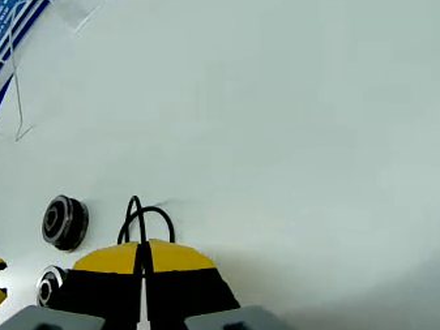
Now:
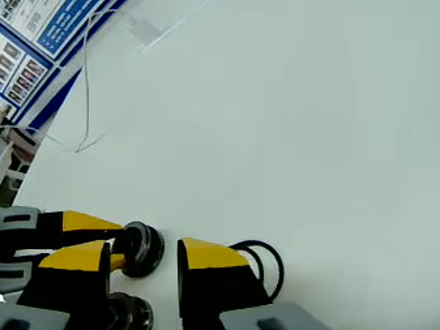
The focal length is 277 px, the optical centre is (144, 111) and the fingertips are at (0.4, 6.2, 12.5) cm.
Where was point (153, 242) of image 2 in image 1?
[75, 213]
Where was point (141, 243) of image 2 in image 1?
[64, 215]
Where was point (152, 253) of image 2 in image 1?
[75, 225]
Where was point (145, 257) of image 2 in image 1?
[69, 229]
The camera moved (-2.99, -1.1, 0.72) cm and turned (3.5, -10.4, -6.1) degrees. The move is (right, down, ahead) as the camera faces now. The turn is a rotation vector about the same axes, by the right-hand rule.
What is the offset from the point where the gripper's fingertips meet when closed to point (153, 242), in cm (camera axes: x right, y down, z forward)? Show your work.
In image 1: (75, 213)
Lens distortion: too large to triangulate
Estimated depth ≈ 18.4 cm
Right of the camera ≈ 0.6 cm
Down from the camera ≈ 9.4 cm
Offset = (right, down, depth) − fingertips = (0.6, 9.4, 18.4) − (0.4, 6.2, 12.5) = (0.2, 3.2, 5.9) cm
If I closed now, would that point be between the fingertips? no
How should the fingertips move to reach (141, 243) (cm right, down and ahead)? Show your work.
In image 1: (64, 215)
Lens distortion: too large to triangulate
Estimated depth ≈ 18.3 cm
Right of the camera ≈ -0.2 cm
Down from the camera ≈ 9.4 cm
Offset = (right, down, depth) − fingertips = (-0.2, 9.4, 18.3) − (0.4, 6.2, 12.5) = (-0.6, 3.2, 5.8) cm
If I closed now, would that point be between the fingertips? no
